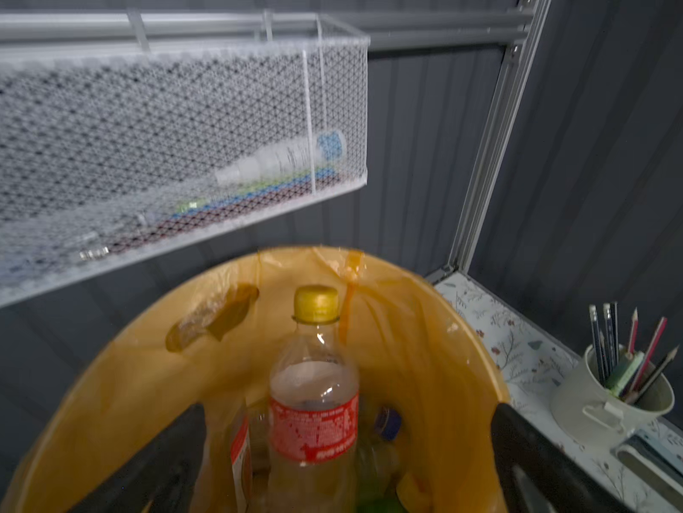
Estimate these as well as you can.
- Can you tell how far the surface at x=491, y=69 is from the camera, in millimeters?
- about 470 millimeters
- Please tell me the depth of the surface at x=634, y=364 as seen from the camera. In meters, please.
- about 0.377 meters
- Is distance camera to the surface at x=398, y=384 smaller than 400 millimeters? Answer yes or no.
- yes
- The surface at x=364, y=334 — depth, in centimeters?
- about 31.3 centimeters
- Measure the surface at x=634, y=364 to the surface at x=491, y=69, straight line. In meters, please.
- about 0.458 meters
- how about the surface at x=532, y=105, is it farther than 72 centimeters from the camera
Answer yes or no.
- no
